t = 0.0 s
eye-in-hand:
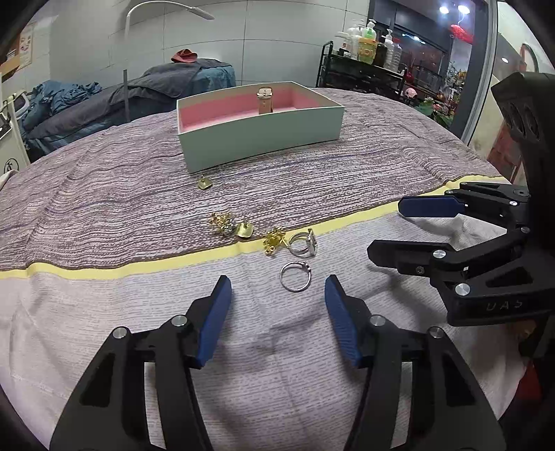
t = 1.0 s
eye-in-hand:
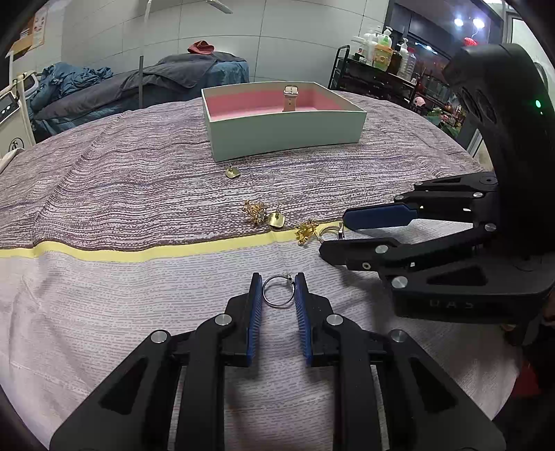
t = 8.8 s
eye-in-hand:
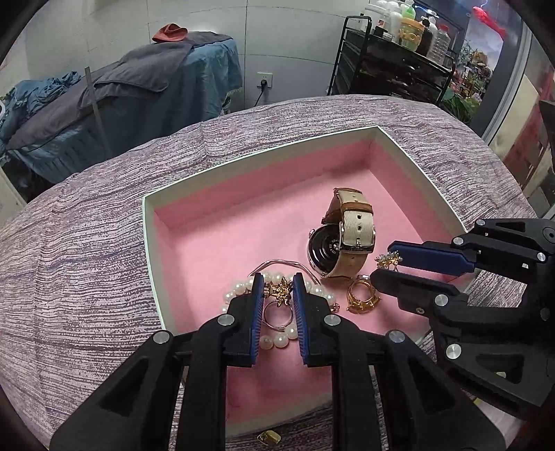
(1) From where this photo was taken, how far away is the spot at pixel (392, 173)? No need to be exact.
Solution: Roughly 166 millimeters
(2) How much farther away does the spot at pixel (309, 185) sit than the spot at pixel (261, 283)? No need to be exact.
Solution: Roughly 69 millimeters
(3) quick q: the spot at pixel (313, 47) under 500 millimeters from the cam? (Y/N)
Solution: N
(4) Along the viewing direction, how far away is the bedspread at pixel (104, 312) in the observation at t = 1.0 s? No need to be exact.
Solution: Roughly 91 millimeters
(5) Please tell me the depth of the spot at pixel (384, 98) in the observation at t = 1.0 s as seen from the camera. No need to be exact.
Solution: Roughly 722 millimeters
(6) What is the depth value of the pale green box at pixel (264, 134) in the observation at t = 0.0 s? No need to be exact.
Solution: Roughly 215 millimeters
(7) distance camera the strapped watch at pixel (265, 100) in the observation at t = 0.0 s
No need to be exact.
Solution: Roughly 244 millimeters
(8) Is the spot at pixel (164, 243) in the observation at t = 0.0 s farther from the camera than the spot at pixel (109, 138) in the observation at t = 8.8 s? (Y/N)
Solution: N
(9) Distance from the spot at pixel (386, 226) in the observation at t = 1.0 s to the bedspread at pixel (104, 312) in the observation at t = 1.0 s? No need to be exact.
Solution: Roughly 198 millimeters
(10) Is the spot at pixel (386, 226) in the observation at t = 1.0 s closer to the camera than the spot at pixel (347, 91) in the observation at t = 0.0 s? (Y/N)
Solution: Y
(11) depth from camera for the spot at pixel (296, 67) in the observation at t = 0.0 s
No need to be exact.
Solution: Roughly 1063 millimeters
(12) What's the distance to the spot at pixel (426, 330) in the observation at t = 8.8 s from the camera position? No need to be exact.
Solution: Roughly 118 millimeters
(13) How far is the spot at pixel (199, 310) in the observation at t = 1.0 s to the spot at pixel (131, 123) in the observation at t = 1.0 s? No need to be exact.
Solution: Roughly 347 millimeters
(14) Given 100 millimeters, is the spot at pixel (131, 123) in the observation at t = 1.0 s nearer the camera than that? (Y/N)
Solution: N
